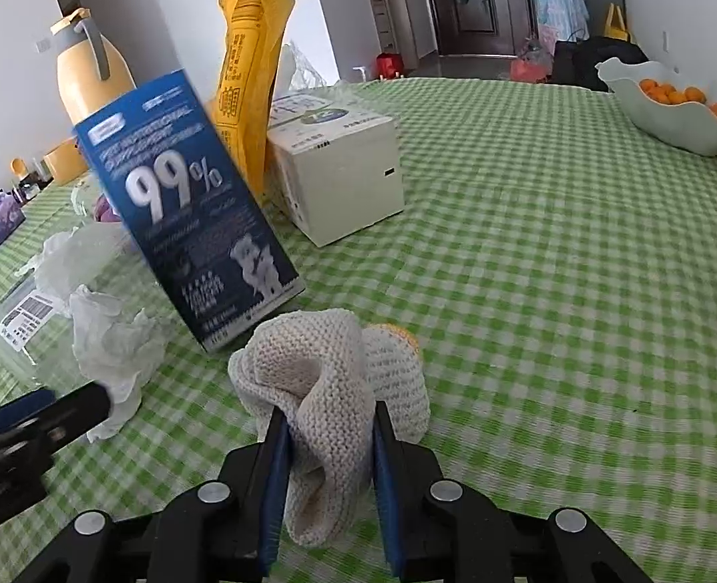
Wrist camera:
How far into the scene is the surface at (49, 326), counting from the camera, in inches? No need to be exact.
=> 7 in
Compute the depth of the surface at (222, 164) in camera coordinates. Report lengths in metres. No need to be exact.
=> 0.19 m
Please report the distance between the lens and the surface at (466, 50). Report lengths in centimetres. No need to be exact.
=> 407 cm
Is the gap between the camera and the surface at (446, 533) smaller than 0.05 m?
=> no
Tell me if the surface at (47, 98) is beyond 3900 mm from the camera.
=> no
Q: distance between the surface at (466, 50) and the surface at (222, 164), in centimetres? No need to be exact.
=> 494 cm
